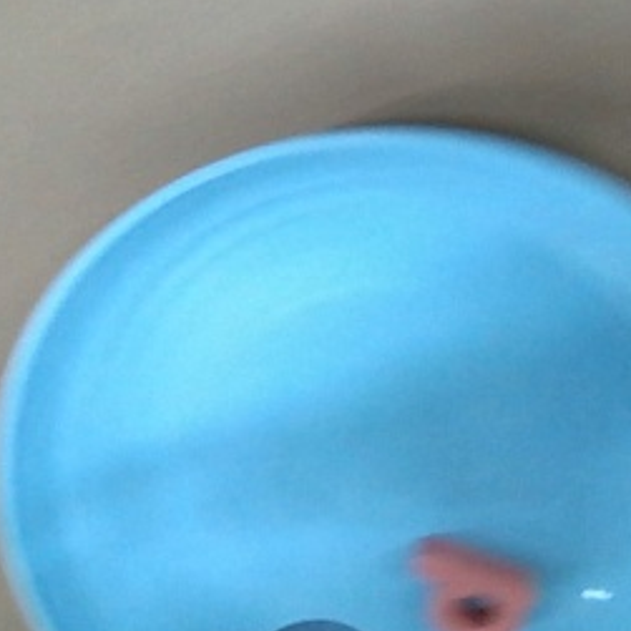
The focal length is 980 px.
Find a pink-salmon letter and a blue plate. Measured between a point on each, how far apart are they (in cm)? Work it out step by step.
Pink-salmon letter: pixel (471, 589), depth ≈ 24.8 cm
Blue plate: pixel (323, 345), depth ≈ 23.5 cm
Gap in the image plane ≈ 7.3 cm
Depth gap = 24.8 - 23.5 = 1.3 cm
Distance = √(gap in the image plane² + depth gap²) = √(7.3² + 1.3²) = 7.4 cm
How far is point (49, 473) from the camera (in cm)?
24.2
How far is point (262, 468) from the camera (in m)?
0.248
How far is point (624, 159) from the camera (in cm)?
21.7
